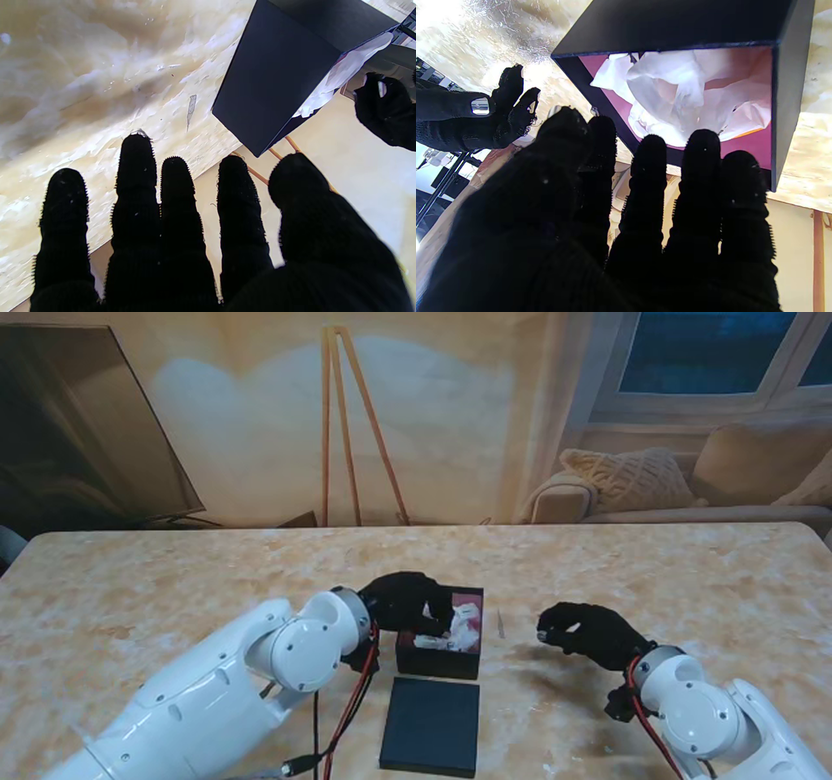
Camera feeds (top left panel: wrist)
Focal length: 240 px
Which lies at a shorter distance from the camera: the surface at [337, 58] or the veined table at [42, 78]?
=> The surface at [337, 58] and the veined table at [42, 78] differ in depth, and the closer of them is the veined table at [42, 78].
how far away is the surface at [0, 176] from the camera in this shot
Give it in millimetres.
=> Relative to the camera, the surface at [0, 176] sits at a depth of 138 millimetres.
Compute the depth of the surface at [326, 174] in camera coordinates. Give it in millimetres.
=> In camera coordinates, the surface at [326, 174] has a depth of 563 millimetres.
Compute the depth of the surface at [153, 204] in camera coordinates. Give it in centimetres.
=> The surface at [153, 204] appears at a camera distance of 9.7 centimetres.
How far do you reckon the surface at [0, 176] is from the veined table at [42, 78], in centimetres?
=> The surface at [0, 176] and the veined table at [42, 78] are 7.3 centimetres apart.
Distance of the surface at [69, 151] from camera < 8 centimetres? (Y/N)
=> N
